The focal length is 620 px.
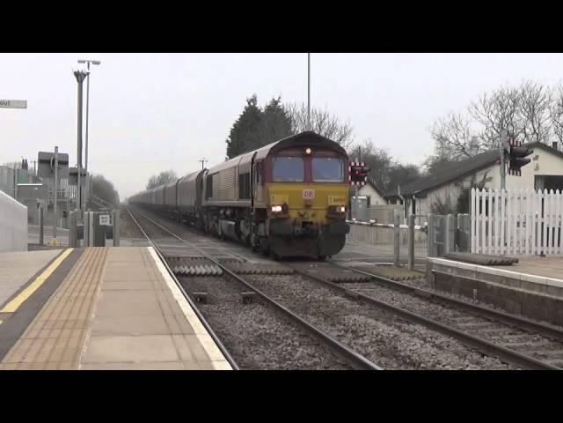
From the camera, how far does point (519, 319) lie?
8.64 metres

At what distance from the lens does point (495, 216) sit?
1303cm

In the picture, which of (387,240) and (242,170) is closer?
(242,170)

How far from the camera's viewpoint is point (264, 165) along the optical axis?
1677cm

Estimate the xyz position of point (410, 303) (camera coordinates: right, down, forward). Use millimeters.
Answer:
(2255, 1609, 10812)

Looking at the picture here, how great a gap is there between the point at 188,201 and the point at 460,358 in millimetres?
28867

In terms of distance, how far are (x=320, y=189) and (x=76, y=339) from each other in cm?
1151

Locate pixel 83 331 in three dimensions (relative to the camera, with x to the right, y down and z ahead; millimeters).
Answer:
(-2022, 1224, 6297)

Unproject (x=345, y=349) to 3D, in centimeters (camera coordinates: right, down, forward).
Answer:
(71, 153, 685)

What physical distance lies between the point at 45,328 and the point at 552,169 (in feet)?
126

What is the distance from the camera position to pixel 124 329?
21.5 ft

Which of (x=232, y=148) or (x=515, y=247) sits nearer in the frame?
(x=515, y=247)

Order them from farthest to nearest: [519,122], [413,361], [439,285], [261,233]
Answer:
[519,122] > [261,233] > [439,285] > [413,361]

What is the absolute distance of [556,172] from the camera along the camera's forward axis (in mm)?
39219

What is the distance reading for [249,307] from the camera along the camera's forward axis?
1024 centimetres

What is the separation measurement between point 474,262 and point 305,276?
162 inches

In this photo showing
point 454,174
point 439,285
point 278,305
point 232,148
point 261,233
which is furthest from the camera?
point 232,148

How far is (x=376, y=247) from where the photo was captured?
77.3ft

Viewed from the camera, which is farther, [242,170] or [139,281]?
[242,170]

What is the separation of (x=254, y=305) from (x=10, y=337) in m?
5.01

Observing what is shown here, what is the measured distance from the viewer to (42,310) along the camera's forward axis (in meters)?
7.41

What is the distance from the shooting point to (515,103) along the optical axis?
50062mm

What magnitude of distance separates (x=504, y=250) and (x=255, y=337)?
7.33 metres
